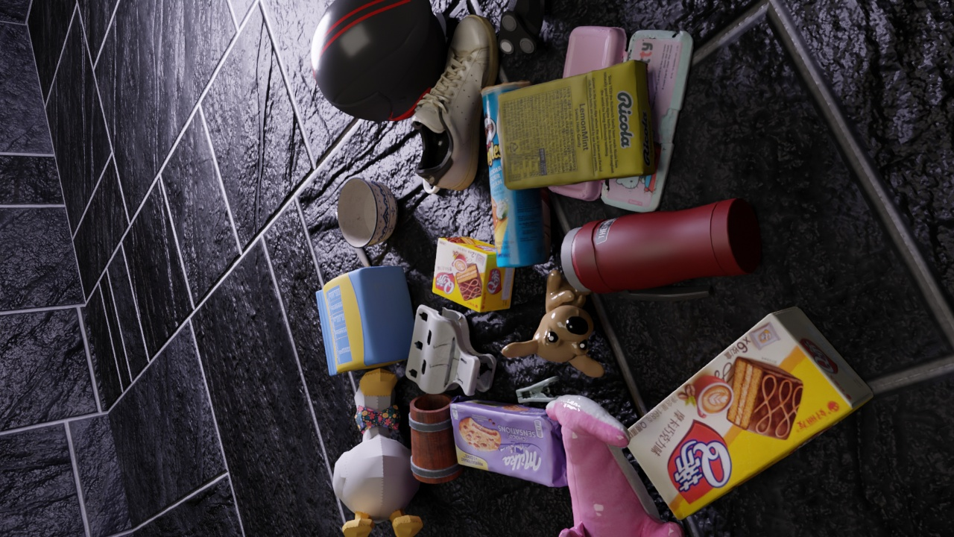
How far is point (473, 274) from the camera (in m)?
0.931
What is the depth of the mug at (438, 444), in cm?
104.2
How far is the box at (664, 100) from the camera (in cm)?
78.8
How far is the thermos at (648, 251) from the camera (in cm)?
74.2
